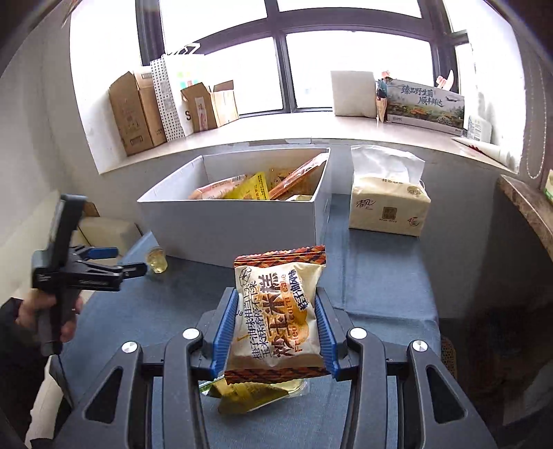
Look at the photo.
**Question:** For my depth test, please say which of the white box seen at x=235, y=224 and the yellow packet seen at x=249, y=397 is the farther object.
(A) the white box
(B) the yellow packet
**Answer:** (A)

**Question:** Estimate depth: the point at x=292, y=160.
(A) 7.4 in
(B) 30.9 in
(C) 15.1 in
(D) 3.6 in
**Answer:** (C)

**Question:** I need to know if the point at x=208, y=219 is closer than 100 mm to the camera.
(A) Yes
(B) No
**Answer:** (B)

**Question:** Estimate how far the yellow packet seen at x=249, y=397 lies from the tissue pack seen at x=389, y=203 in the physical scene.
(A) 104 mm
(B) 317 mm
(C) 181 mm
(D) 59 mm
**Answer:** (B)

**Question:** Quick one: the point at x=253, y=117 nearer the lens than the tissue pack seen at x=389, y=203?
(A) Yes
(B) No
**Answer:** (B)

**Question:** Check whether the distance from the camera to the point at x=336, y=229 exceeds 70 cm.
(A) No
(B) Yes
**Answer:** (A)

